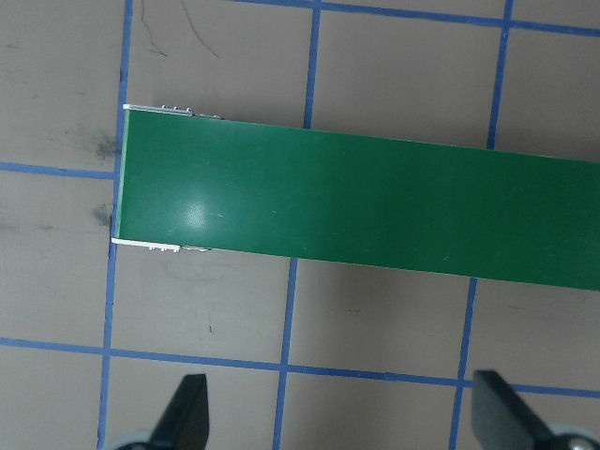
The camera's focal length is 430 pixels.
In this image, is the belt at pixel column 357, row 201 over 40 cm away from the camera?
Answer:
Yep
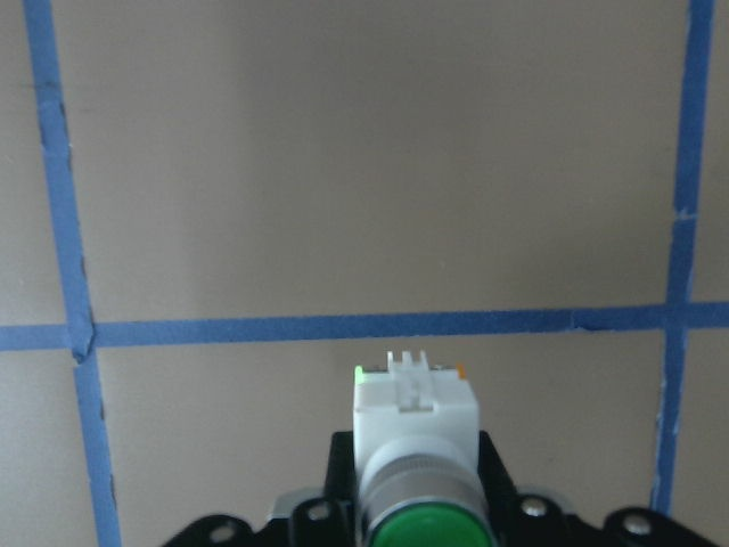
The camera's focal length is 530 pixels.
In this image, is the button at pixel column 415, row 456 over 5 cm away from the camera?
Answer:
Yep
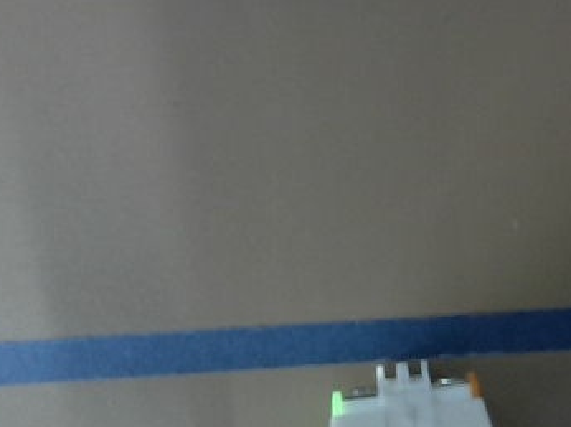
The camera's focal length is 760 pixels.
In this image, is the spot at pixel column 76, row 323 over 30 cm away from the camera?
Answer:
Nope
